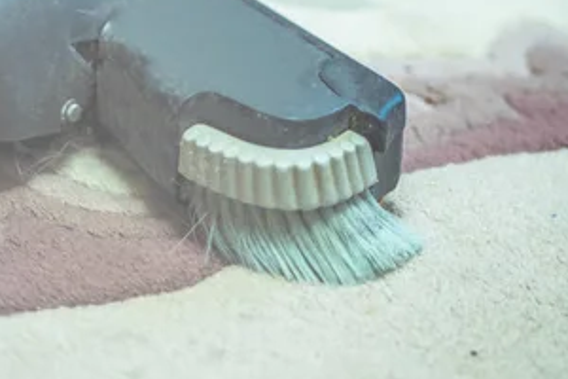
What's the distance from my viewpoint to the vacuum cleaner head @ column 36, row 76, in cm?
65.1
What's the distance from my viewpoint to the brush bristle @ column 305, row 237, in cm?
62.1
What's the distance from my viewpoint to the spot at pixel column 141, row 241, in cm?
63.7
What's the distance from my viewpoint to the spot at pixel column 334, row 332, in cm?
59.9
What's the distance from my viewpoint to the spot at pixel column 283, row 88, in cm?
62.6
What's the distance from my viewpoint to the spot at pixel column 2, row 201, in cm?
65.3
